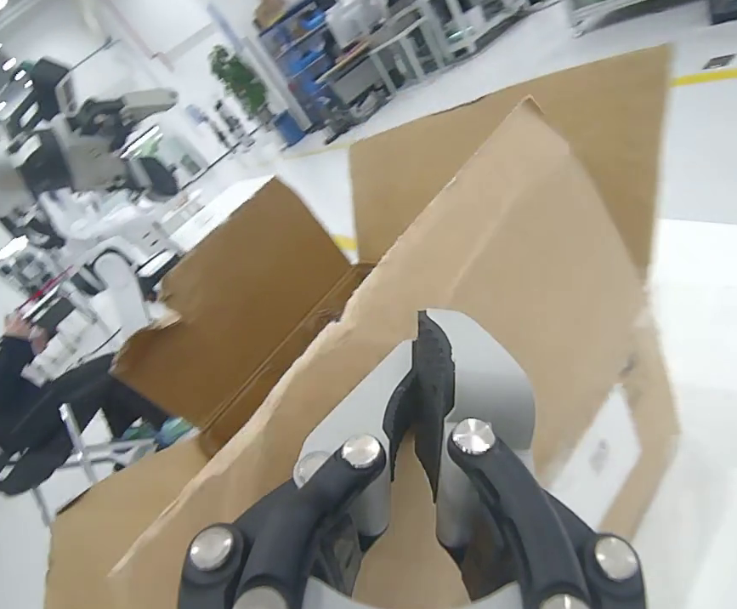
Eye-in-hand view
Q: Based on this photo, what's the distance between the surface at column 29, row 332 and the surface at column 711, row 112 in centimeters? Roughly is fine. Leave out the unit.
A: 285
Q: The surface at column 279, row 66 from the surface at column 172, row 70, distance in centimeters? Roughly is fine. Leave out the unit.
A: 182
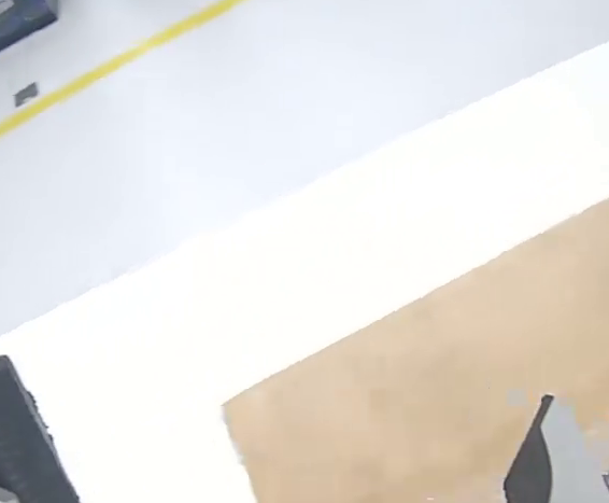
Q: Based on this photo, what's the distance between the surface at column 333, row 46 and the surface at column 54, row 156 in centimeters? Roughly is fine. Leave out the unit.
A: 103
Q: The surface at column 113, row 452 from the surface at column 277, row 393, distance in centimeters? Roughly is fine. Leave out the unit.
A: 27
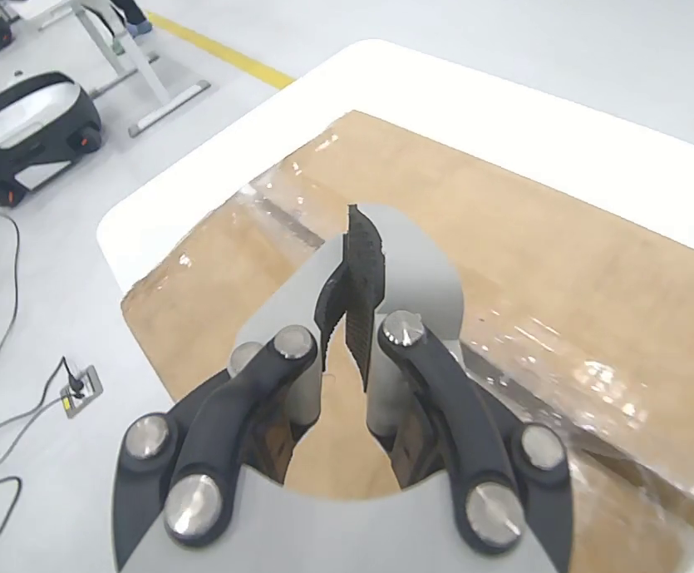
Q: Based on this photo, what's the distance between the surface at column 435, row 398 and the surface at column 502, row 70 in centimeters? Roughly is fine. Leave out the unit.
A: 175
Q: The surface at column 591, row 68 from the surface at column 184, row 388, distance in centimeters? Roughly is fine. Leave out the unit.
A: 174
